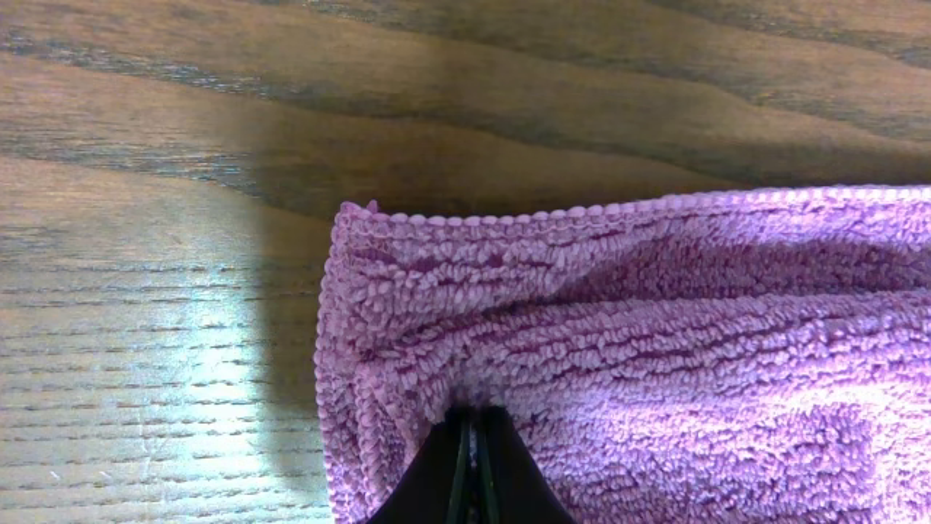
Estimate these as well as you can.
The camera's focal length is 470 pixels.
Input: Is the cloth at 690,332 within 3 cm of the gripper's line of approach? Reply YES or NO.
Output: NO.
